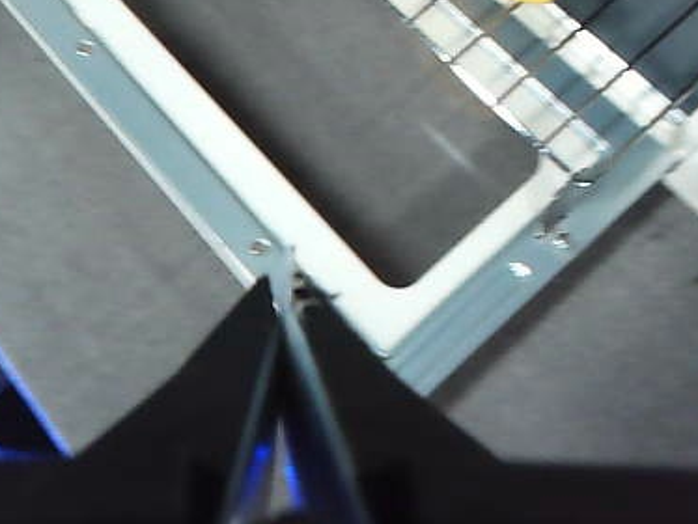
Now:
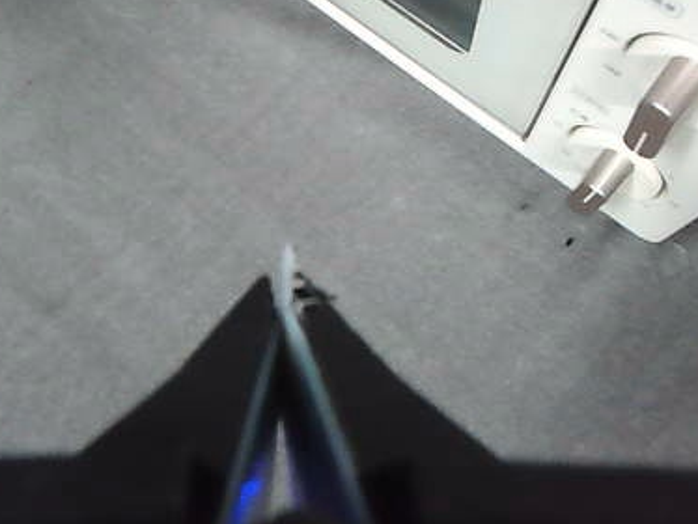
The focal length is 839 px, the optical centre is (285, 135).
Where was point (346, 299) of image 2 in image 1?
[463, 305]
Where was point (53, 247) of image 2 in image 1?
[172, 213]
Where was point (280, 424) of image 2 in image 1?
on the gripper
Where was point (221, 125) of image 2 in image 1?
[351, 113]
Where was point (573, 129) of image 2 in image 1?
out of view
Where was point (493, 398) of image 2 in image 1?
[606, 426]
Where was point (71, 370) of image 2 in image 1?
[180, 338]
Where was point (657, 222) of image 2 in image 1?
out of view
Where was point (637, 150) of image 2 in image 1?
out of view
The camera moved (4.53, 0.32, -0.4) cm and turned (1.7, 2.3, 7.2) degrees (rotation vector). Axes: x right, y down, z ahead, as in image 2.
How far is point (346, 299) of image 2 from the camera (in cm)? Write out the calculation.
Same point in image 1: (463, 305)
Lens distortion: small
Without the rotation = (463, 305) rotated by (-1.7, -2.3, -7.2) degrees = (450, 308)
Disparity in x = 450 - 346 = 104 px
Pixels from centre = 450 - 285 = 165 px
Depth = (focal length · move right - pixels from centre · move ahead) / disparity = (839 · 4.53 - 165 · (-0.4)) / 104 = (3800.67 - (-66)) / 104 = 3866.67 / 104 = 37.2 cm
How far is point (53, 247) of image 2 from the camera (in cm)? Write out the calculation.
Same point in image 1: (172, 213)
Lens distortion: small
Without the rotation = (172, 213) rotated by (-1.7, -2.3, -7.2) degrees = (150, 254)
Disparity in x = 150 - 53 = 97 px
Pixels from centre = 150 - 285 = -135 px
Depth = (focal length · move right - pixels from centre · move ahead) / disparity = (839 · 4.53 - (-135) · (-0.4)) / 97 = (3800.67 - 54) / 97 = 3746.67 / 97 = 38.6 cm
